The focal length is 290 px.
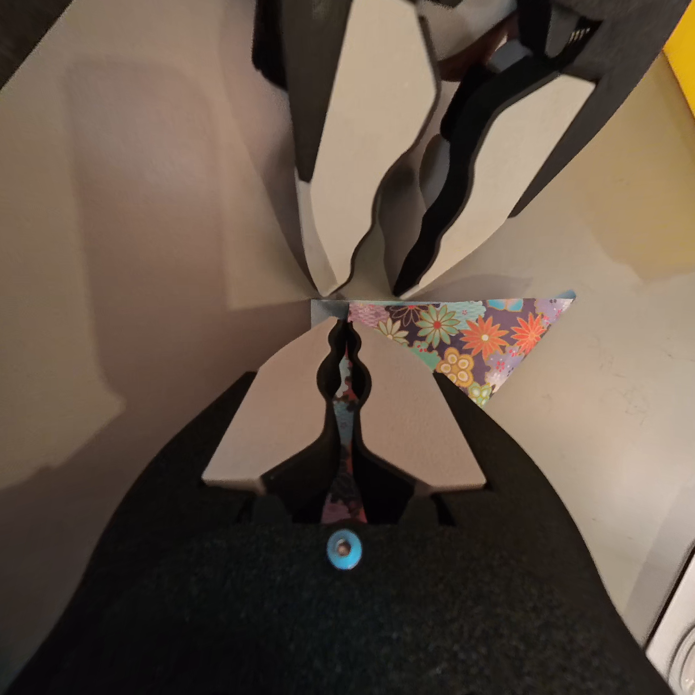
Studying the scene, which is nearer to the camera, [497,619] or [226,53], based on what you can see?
[497,619]

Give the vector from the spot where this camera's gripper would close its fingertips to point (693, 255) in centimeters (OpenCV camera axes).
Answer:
(27.3, -6.2, 8.7)

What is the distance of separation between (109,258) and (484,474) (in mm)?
145

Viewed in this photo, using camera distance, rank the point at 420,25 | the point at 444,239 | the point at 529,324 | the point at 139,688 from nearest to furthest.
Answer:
the point at 139,688, the point at 420,25, the point at 444,239, the point at 529,324

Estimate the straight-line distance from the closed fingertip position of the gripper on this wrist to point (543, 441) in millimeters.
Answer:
164

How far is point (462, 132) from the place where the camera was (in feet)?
0.303

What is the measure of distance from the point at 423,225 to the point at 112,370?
13.9 cm

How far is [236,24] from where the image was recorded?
11.7cm

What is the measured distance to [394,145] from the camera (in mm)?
81

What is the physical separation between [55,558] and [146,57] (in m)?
0.198

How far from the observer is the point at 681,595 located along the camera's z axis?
276mm

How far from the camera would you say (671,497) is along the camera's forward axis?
0.258m

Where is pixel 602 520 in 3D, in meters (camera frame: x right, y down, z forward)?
(0.201, 0.136, 0.230)

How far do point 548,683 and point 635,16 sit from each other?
5.28 inches

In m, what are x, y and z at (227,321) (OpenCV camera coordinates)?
(-0.053, -0.012, 0.129)

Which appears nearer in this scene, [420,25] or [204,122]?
[420,25]

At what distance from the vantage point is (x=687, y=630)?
0.937 feet

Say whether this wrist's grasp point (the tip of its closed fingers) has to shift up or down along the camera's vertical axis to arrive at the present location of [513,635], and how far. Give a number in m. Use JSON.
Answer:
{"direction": "down", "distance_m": 0.051}

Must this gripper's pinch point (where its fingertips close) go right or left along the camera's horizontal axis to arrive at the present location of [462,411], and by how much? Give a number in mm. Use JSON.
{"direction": "right", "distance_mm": 32}

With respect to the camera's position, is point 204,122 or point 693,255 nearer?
point 204,122

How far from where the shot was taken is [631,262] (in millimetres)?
208

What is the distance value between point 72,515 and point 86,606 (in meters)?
0.104

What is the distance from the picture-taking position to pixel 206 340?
0.127 meters

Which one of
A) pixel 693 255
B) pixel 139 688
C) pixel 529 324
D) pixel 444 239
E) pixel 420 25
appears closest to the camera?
pixel 139 688

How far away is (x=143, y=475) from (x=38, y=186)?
0.114 m

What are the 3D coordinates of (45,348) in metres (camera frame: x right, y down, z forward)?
(-0.113, 0.000, 0.109)

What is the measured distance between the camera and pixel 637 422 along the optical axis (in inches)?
9.11
